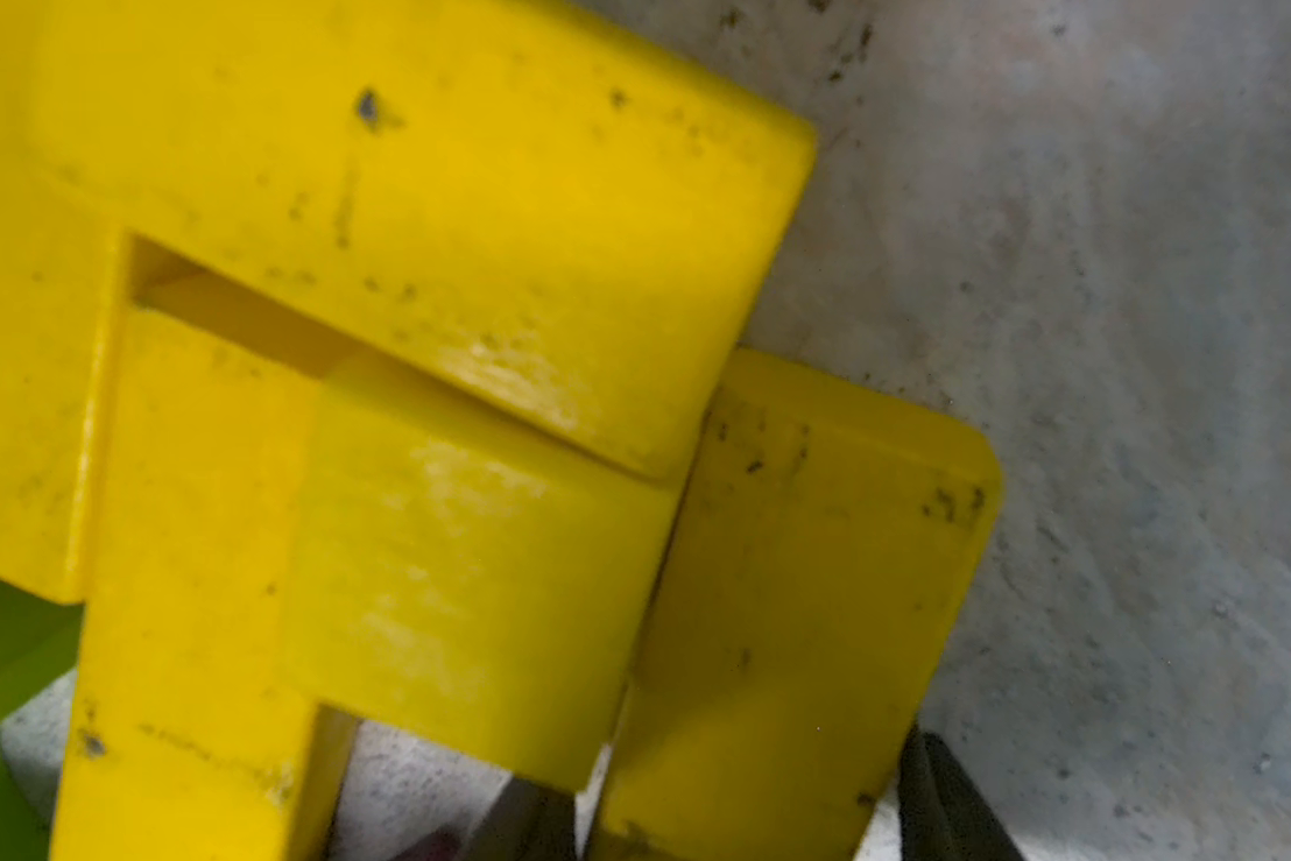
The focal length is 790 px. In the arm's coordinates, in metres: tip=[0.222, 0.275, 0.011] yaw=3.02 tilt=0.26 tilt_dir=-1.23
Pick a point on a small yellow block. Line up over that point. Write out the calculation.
Small yellow block: pixel (466, 573)
Spot straight below the gripper: (725, 780)
Error right in the image ≈ -0.021 m
Error up in the image ≈ 0.035 m
Image right, in the arm's axes = (cos(yaw), sin(yaw)) = (cos(3.02), sin(3.02)) = (-0.993, 0.121)
Image up, in the arm's axes = (-sin(yaw), cos(yaw)) = (-0.121, -0.993)
Move = error right × image right + error up × image up = -0.021 × (-0.993, 0.121) + 0.035 × (-0.121, -0.993) = (0.017, -0.037) m
Goal = tip + move = (0.222, 0.275) + (0.017, -0.037) = (0.239, 0.238) m
Length of the move = √(0.017² + (-0.037)²) = 0.041 m
Already lined up (within 0.02 m)? 0.041 ≥ 0.02, so no
